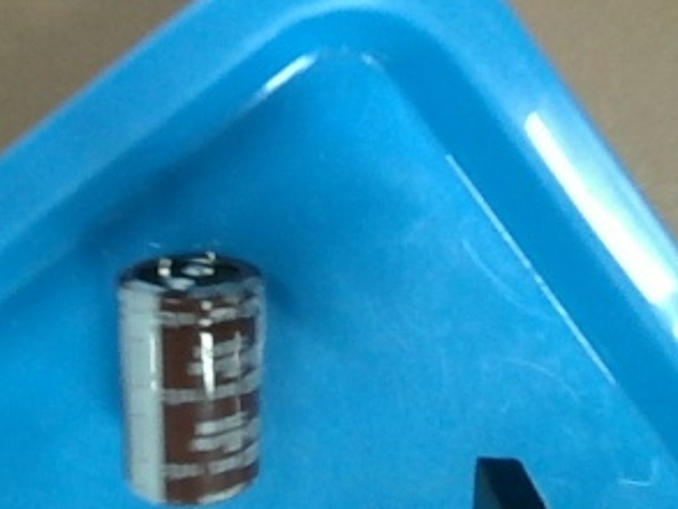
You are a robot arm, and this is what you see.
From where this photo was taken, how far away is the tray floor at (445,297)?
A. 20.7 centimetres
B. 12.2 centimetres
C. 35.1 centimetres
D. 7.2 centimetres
A

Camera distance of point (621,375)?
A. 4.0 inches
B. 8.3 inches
B

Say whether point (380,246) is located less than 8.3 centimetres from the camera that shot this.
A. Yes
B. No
B

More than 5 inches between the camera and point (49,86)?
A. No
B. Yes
B

